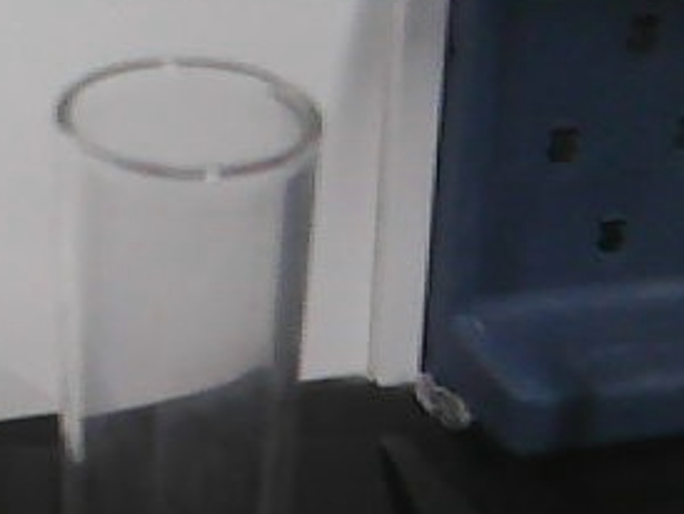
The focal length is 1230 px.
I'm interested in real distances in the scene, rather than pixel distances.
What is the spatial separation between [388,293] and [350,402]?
64mm

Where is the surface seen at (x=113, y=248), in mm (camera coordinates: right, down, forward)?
(-17, -1, 91)

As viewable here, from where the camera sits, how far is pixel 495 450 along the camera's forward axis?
2.139ft

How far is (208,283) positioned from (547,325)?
593 mm

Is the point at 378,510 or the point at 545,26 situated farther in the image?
the point at 545,26

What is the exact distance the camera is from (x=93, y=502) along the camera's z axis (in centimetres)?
9.6

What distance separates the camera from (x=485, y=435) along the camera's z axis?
0.662 m

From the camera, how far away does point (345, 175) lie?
65.8 cm

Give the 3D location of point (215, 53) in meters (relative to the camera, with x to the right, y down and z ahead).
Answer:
(-0.062, -0.101, 0.604)

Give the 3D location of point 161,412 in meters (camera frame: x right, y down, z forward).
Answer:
(-0.014, 0.012, 0.095)

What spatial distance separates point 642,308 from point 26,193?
1.102ft

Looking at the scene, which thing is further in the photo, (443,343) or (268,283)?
(443,343)

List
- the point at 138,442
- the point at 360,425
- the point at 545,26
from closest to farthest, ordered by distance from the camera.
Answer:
the point at 138,442
the point at 545,26
the point at 360,425

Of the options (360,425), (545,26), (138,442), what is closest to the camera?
(138,442)

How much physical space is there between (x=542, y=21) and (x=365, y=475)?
541mm

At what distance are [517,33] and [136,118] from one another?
0.542m

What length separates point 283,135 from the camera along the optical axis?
0.319 ft

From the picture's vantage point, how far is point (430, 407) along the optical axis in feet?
2.230

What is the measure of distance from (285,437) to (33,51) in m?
0.507

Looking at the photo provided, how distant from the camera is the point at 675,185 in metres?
0.690

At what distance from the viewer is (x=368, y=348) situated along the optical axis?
0.710 m

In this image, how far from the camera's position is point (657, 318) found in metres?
0.686

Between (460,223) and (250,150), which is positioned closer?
(250,150)
